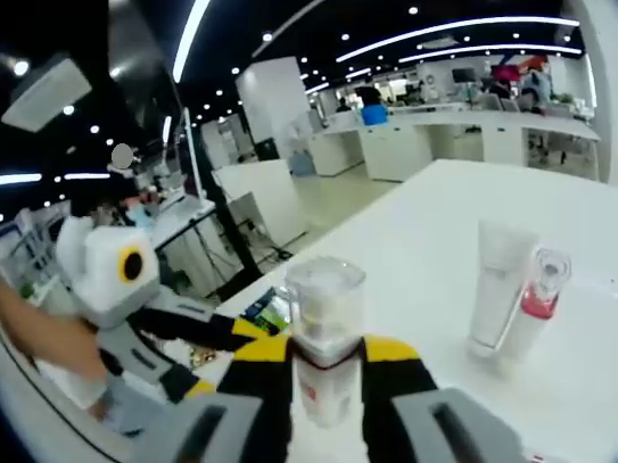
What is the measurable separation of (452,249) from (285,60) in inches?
193.77

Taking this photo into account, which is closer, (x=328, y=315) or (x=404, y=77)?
(x=328, y=315)

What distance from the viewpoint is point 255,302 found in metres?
0.467

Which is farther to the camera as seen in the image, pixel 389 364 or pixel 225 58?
pixel 225 58

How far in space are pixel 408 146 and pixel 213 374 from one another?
275.1cm

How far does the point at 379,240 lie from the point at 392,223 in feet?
0.263

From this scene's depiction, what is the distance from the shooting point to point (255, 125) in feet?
14.344

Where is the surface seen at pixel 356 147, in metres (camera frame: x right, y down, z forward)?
(0.786, -1.418, 3.777)

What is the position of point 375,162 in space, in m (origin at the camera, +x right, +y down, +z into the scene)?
(0.834, -0.893, 2.884)

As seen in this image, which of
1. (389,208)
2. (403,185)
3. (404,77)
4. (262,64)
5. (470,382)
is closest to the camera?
(470,382)

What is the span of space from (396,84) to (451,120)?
3.323 metres

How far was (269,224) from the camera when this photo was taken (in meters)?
2.090

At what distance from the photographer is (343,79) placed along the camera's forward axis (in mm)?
4694

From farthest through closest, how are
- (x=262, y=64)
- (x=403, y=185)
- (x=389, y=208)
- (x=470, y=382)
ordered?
(x=262, y=64) → (x=403, y=185) → (x=389, y=208) → (x=470, y=382)

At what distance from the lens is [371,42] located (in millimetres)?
3840

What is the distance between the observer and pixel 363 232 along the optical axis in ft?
1.930

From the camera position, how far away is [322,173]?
389.0cm

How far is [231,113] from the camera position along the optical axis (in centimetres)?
472.9

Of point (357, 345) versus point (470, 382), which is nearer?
point (357, 345)

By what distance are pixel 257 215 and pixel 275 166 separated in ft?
1.502

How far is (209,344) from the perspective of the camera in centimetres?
17.9

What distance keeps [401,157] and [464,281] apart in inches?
100.75

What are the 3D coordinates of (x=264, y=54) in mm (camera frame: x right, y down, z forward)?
(-916, -3369, 3573)
